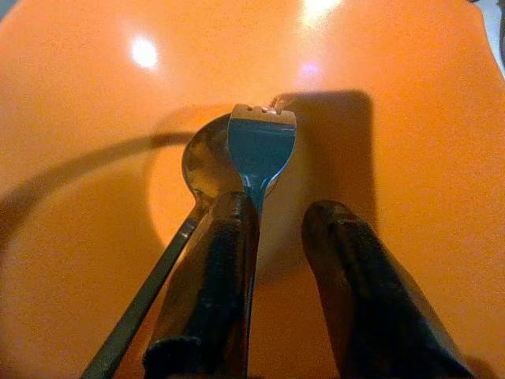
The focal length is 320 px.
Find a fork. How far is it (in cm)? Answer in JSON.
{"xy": [260, 145], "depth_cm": 12.9}
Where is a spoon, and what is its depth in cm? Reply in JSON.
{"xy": [201, 170], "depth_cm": 14.1}
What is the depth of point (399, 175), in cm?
11.7
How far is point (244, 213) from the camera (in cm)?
8.6
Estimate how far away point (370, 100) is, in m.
0.129
